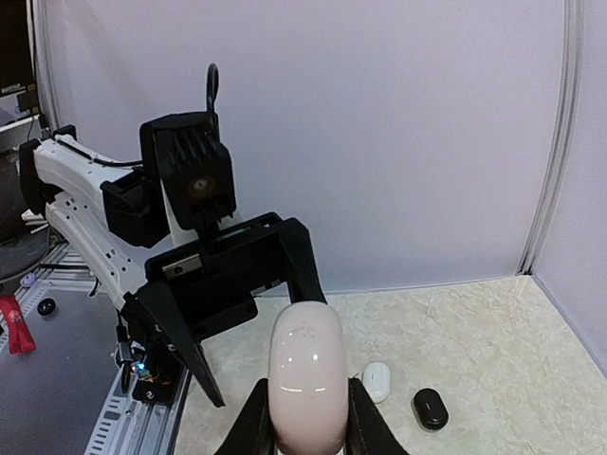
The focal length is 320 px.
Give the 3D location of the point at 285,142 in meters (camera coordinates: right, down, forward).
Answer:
(-0.033, -0.142, 0.540)

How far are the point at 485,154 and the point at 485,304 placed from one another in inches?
11.54

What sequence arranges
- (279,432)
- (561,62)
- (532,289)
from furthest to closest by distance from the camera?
(532,289)
(561,62)
(279,432)

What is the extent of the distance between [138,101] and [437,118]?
1.741ft

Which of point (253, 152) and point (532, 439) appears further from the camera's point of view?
point (253, 152)

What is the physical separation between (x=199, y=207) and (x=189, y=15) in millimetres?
443

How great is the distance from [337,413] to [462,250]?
673mm

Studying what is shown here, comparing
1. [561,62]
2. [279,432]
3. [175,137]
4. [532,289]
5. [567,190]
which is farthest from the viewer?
[532,289]

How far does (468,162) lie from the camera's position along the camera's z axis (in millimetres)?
552

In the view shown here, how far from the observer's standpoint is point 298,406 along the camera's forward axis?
0.065 meters

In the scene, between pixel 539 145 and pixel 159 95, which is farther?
pixel 539 145

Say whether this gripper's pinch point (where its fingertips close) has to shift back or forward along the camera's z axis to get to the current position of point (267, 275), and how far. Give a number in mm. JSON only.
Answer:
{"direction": "forward", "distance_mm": 136}

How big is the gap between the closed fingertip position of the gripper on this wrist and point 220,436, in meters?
0.375

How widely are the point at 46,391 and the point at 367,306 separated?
61.6 centimetres

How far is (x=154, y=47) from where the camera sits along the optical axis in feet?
1.483

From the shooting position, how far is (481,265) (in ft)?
2.206

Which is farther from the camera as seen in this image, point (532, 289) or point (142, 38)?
point (532, 289)

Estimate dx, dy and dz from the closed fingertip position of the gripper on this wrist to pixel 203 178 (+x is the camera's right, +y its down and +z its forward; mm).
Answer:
(-51, -76, 60)

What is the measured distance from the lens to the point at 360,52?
46.2 centimetres

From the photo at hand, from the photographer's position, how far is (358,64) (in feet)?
1.552

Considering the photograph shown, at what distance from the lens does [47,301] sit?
0.565 m

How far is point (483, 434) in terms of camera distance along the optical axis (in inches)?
13.11

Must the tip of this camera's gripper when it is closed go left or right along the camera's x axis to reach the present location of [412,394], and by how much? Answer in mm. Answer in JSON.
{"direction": "right", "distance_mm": 155}

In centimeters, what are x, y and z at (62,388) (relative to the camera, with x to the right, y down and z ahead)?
(-41.8, 27.9, 39.8)

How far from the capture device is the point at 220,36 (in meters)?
0.449

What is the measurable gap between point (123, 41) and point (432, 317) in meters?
0.746

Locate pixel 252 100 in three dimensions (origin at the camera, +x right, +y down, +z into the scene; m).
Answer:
(-0.086, -0.207, 0.504)
